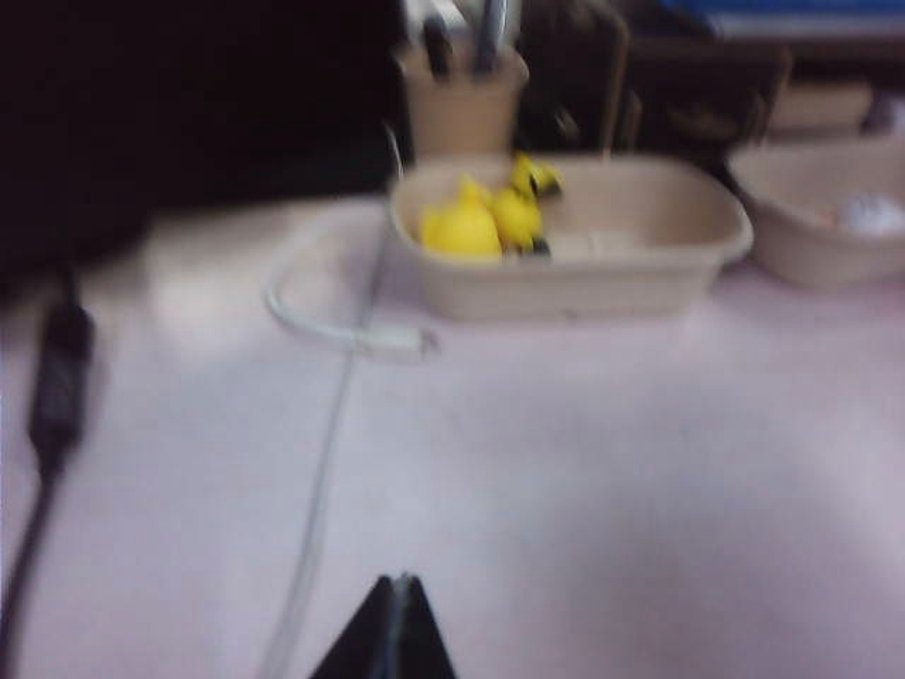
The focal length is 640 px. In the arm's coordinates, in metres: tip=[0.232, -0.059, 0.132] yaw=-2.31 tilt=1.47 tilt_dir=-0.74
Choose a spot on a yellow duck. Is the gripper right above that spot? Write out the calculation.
Yellow duck: at (460, 229)
Where the gripper would land: below the image
Gap right in the image: about 0.005 m
Gap up in the image: about 0.235 m
Image right, in the arm's axes = (cos(yaw), sin(yaw)) = (cos(-2.31), sin(-2.31)) = (-0.674, -0.739)
Image up, in the arm's axes = (-sin(yaw), cos(yaw)) = (0.739, -0.674)
Move = gap right * image right + gap up * image up = 0.005 * (-0.674, -0.739) + 0.235 * (0.739, -0.674) = (0.170, -0.162) m
Target = tip + move = (0.232, -0.059) + (0.170, -0.162) = (0.402, -0.221) m
Distance to move = sqrt(0.170^2 + (-0.162)^2) = 0.235 m
Lined up (within 0.02 m)? 0.235 >= 0.02, so no
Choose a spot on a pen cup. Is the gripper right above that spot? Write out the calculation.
Pen cup: at (460, 113)
Where the gripper would land: below the image
Gap right in the image: about 0.003 m
Gap up in the image: about 0.307 m
Image right, in the arm's axes = (cos(yaw), sin(yaw)) = (cos(-2.31), sin(-2.31)) = (-0.674, -0.739)
Image up, in the arm's axes = (-sin(yaw), cos(yaw)) = (0.739, -0.674)
Move = gap right * image right + gap up * image up = 0.003 * (-0.674, -0.739) + 0.307 * (0.739, -0.674) = (0.225, -0.209) m
Target = tip + move = (0.232, -0.059) + (0.225, -0.209) = (0.457, -0.268) m
Distance to move = sqrt(0.225^2 + (-0.209)^2) = 0.307 m
Lined up (within 0.02 m)? 0.307 >= 0.02, so no
